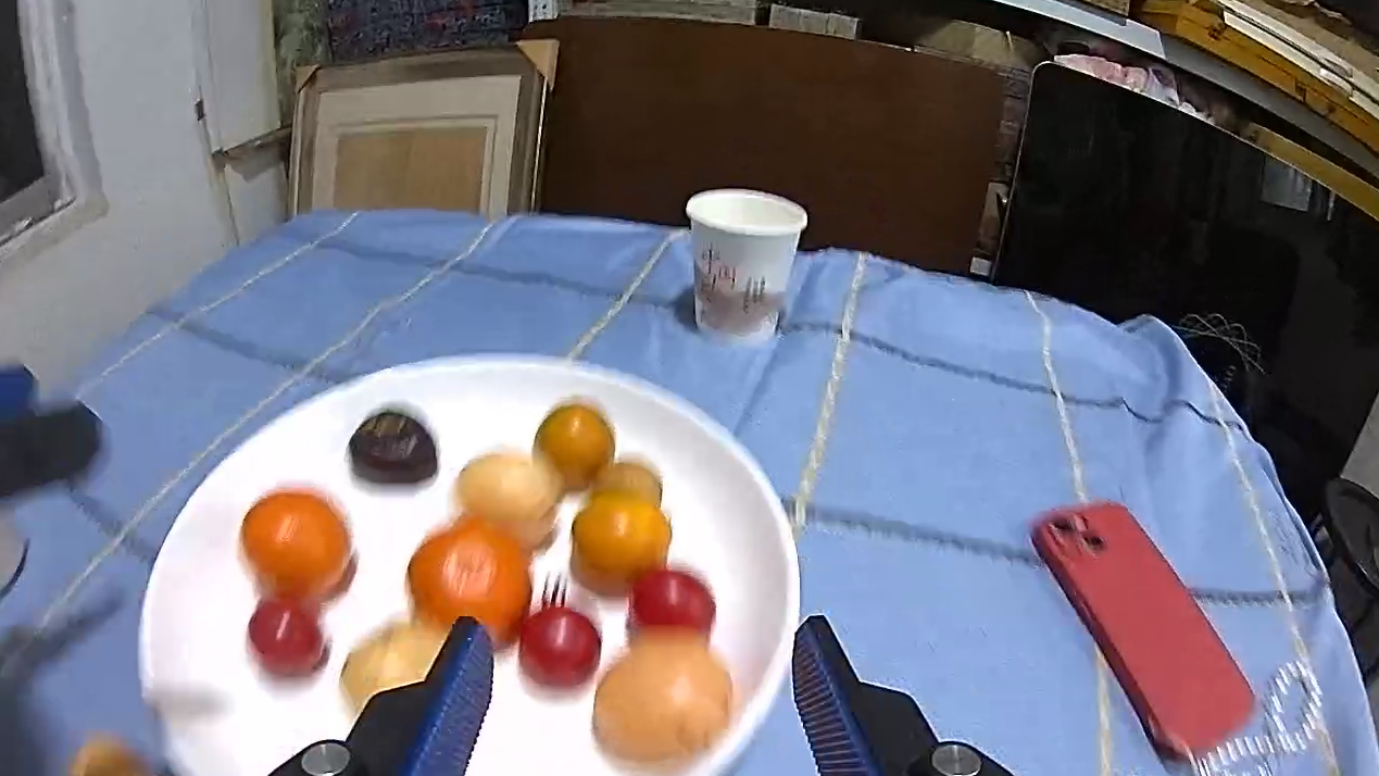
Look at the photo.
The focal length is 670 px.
Moving the cherry tomato at (668, 596) horizontally to reach the red phone: right or left?

Right.

Quick check: is the paper cup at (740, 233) too wide for fingers that open to 0.046 meters?

Yes.

To get to the red phone in this view, which way must the paper cup slide, left or right?

Right.

To put the paper cup at the red phone, which way in the frame must it move? Answer with up or down.

Down.

Vertically in the image, from the cherry tomato at (668, 596) to the paper cup: up or down?

Up.

Would carrying the cherry tomato at (668, 596) to the paper cup move it farther from the camera or closer to the camera?

Farther.

